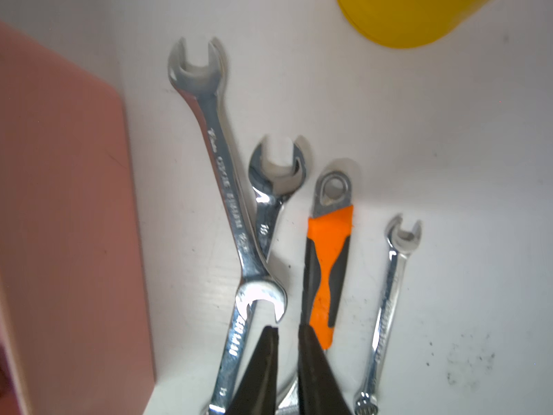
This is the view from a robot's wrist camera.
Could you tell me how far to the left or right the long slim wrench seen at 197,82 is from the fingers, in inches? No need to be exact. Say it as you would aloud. two inches to the left
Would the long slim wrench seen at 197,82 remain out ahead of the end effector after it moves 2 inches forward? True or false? true
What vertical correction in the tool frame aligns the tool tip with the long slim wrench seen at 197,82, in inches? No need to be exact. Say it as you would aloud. three inches up
